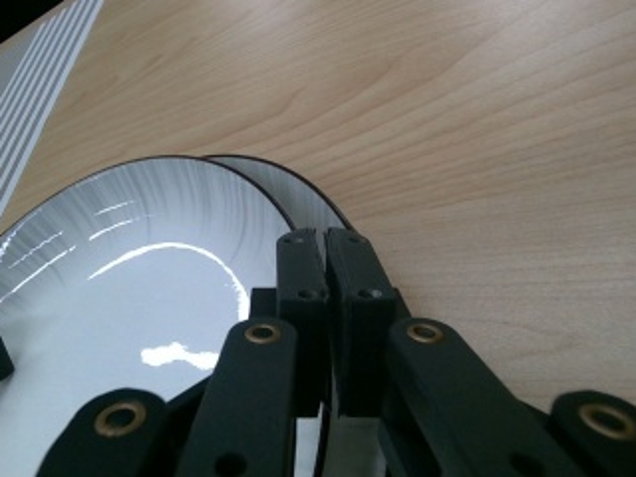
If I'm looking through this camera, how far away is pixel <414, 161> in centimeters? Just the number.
17.0
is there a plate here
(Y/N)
Y
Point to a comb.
not in frame
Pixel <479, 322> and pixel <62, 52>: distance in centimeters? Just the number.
50.5
